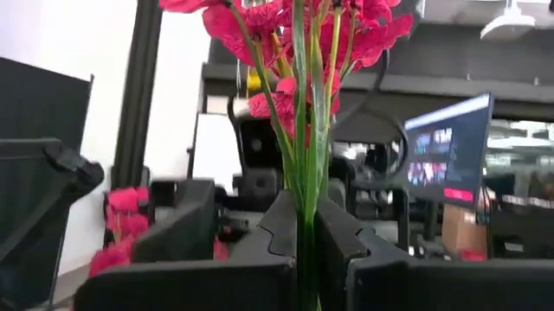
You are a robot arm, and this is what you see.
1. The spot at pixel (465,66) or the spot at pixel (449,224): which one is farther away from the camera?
The spot at pixel (465,66).
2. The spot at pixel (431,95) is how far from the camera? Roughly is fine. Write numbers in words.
Three hundred thirty-nine centimetres.
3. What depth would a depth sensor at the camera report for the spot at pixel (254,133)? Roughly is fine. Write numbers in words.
Twenty centimetres.
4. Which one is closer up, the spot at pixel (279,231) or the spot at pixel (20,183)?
The spot at pixel (279,231).
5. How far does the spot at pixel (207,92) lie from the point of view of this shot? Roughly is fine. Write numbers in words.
Three hundred fifty-seven centimetres.
